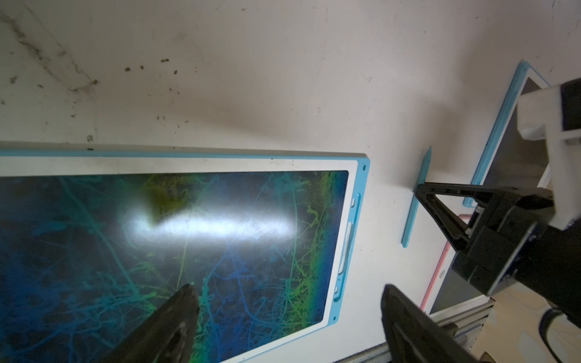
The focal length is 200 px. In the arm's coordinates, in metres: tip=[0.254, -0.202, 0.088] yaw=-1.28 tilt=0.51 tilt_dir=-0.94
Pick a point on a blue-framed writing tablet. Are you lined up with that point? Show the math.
Blue-framed writing tablet: pixel (220, 220)
Going straight down, the gripper lands at: (245, 224)
Gap right in the picture ≈ -0.018 m
Gap up in the picture ≈ 0.007 m
Picture right, in the arm's axes = (cos(yaw), sin(yaw)) = (cos(-1.28), sin(-1.28)) = (0.287, -0.958)
Picture up, in the arm's axes = (-sin(yaw), cos(yaw)) = (0.958, 0.287)
Move = gap right × picture right + gap up × picture up = -0.018 × (0.287, -0.958) + 0.007 × (0.958, 0.287) = (0.002, 0.019) m
Target = tip + move = (0.254, -0.202) + (0.002, 0.019) = (0.256, -0.183) m
Length of the move = √(0.002² + 0.019²) = 0.019 m
Lined up (within 0.02 m)? 0.019 < 0.02, so yes
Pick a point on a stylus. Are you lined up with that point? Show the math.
Stylus: pixel (416, 201)
Going straight down, the gripper lands at: (245, 224)
Gap right in the picture ≈ 0.205 m
Gap up in the picture ≈ -0.021 m (as if seen from straight overhead; perspective puts the point's pixel above the landing spot)
Picture right, in the arm's axes = (cos(yaw), sin(yaw)) = (cos(-1.28), sin(-1.28)) = (0.287, -0.958)
Picture up, in the arm's axes = (-sin(yaw), cos(yaw)) = (0.958, 0.287)
Move = gap right × picture right + gap up × picture up = 0.205 × (0.287, -0.958) + (-0.021) × (0.958, 0.287) = (0.039, -0.202) m
Target = tip + move = (0.254, -0.202) + (0.039, -0.202) = (0.293, -0.404) m
Length of the move = √(0.039² + (-0.202)²) = 0.206 m
Lined up (within 0.02 m)? 0.206 ≥ 0.02, so no
